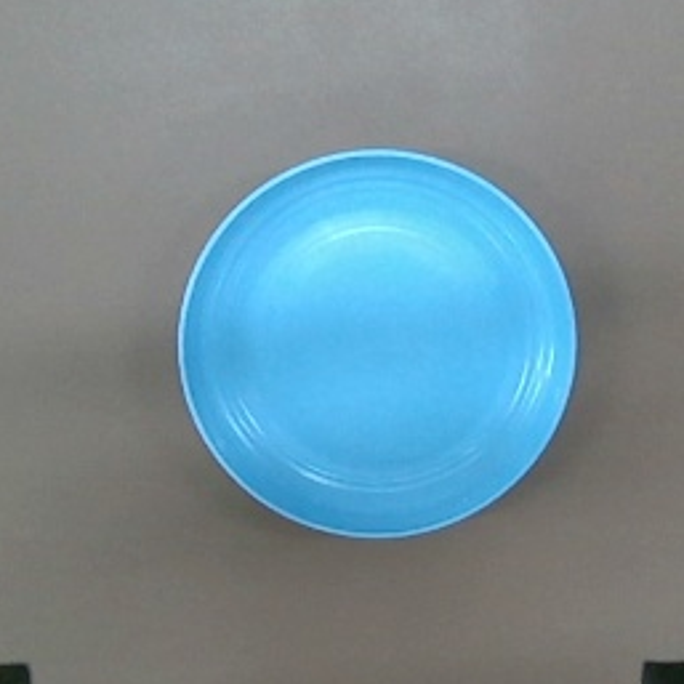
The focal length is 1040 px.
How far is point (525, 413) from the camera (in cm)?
53.1
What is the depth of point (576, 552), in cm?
56.3
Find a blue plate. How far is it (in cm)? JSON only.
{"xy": [376, 326], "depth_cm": 53.0}
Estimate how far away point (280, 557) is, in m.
0.556
